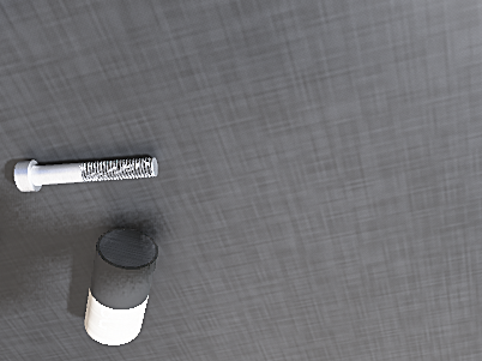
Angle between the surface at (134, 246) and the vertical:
0 deg
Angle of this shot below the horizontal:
56 deg
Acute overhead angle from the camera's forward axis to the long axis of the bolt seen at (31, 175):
78 deg
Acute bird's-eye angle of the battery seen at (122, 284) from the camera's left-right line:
75 deg
